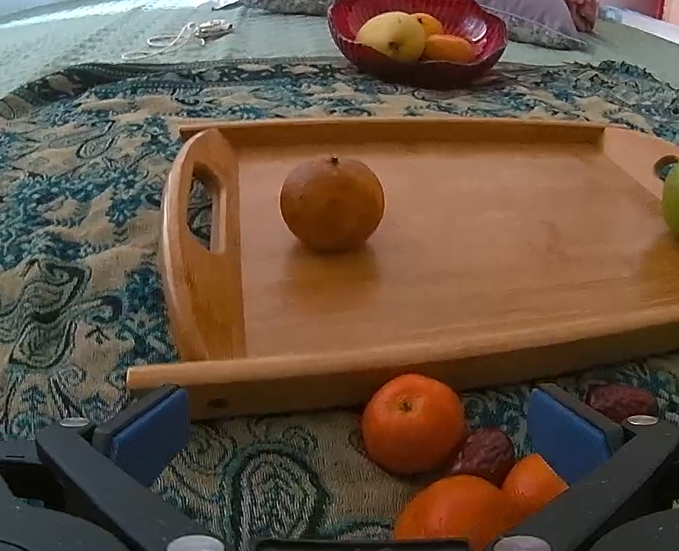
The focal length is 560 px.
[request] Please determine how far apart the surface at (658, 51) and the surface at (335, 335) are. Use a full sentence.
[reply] A straight line from the surface at (658, 51) to the surface at (335, 335) would be 1.072 metres long.
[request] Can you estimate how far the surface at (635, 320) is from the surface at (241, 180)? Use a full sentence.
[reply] Between the surface at (241, 180) and the surface at (635, 320), the distance is 0.245 metres.
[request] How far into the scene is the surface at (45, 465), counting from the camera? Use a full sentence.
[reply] The camera sees the surface at (45, 465) at a depth of 0.084 metres.
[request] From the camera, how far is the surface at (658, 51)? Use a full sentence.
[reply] The surface at (658, 51) has a depth from the camera of 0.936 metres.
